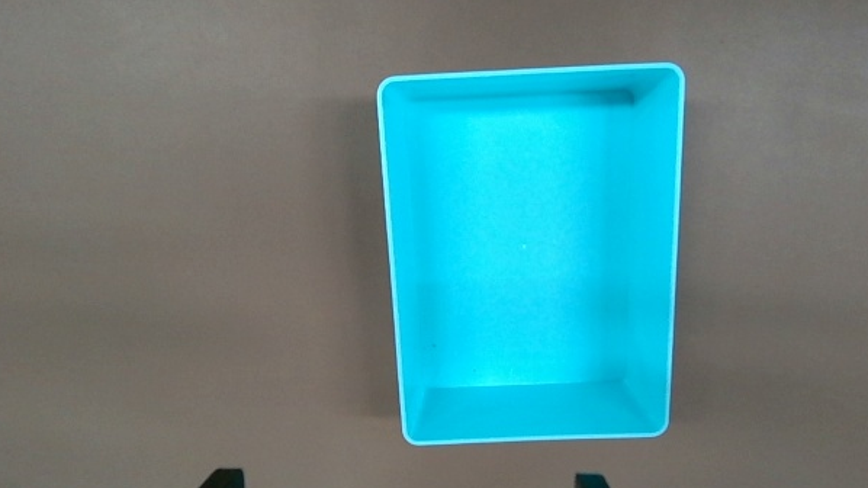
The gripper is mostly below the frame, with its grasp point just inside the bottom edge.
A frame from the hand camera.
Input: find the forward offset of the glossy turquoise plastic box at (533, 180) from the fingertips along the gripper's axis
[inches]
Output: 16.0 inches
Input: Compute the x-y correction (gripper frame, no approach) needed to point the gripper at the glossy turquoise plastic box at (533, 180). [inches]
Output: right: 3.7 inches; up: 4.3 inches
